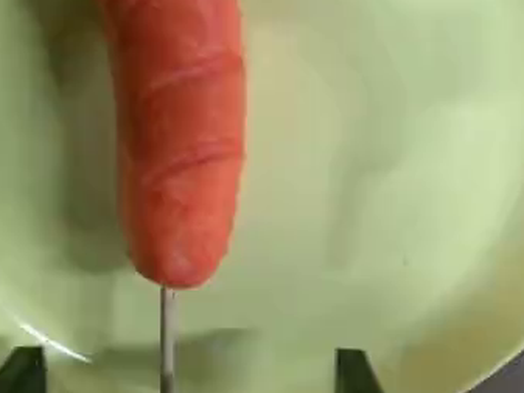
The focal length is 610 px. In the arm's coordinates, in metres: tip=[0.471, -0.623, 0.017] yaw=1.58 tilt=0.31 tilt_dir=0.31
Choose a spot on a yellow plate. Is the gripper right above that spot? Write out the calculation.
Yellow plate: pixel (471, 104)
Spot straight below the gripper: (191, 329)
Error right in the picture: about 0.073 m
Error up in the picture: about 0.063 m
Picture right, in the arm's axes = (cos(yaw), sin(yaw)) = (cos(1.58), sin(1.58)) = (-0.009, 1.000)
Picture up, in the arm's axes = (-sin(yaw), cos(yaw)) = (-1.000, -0.009)
Move = error right * picture right + error up * picture up = 0.073 * (-0.009, 1.000) + 0.063 * (-1.000, -0.009) = (-0.064, 0.072) m
New position = tip + move = (0.471, -0.623) + (-0.064, 0.072) = (0.407, -0.551) m
Distance to move = sqrt((-0.064)^2 + 0.072^2) = 0.096 m
Lined up (within 0.02 m)? 0.096 >= 0.02, so no
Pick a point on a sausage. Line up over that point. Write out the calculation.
Sausage: pixel (162, 44)
Spot straight below the gripper: (191, 329)
Error right in the picture: about -0.003 m
Error up in the picture: about 0.086 m
Picture right, in the arm's axes = (cos(yaw), sin(yaw)) = (cos(1.58), sin(1.58)) = (-0.009, 1.000)
Picture up, in the arm's axes = (-sin(yaw), cos(yaw)) = (-1.000, -0.009)
Move = error right * picture right + error up * picture up = -0.003 * (-0.009, 1.000) + 0.086 * (-1.000, -0.009) = (-0.086, -0.004) m
New position = tip + move = (0.471, -0.623) + (-0.086, -0.004) = (0.385, -0.627) m
Distance to move = sqrt((-0.086)^2 + (-0.004)^2) = 0.086 m
Lined up already (within 0.02 m)? 0.086 >= 0.02, so no
